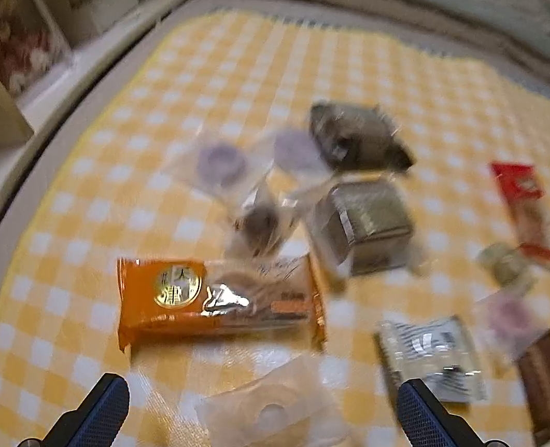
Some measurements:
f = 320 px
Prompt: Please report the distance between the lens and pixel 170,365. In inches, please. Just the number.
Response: 7.4

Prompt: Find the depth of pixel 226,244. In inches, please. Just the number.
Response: 9.4

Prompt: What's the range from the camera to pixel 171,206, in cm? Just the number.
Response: 25.7

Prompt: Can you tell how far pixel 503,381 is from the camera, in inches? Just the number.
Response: 7.3

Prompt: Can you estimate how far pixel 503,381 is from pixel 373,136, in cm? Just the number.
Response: 22.8

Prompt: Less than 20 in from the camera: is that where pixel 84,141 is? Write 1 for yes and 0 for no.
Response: 1

